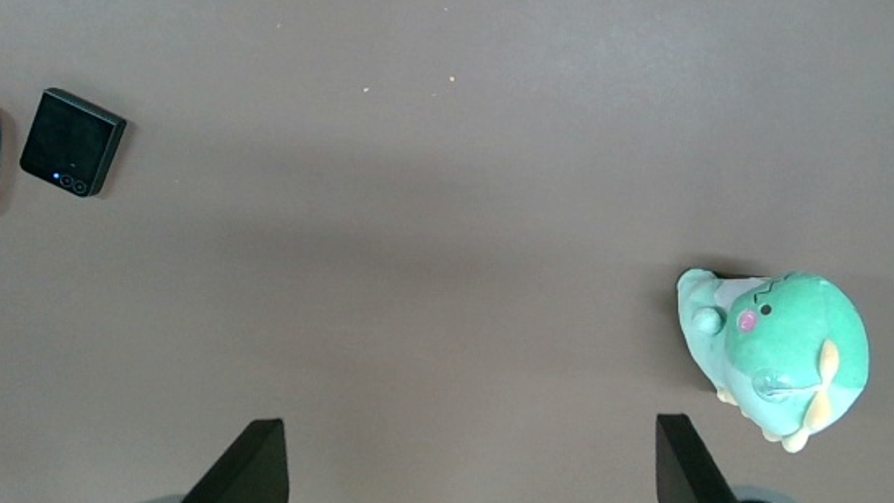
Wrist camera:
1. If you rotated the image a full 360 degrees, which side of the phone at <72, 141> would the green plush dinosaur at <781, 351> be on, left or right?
right
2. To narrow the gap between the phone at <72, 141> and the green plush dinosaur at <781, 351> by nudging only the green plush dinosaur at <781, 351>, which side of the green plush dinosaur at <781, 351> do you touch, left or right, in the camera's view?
right
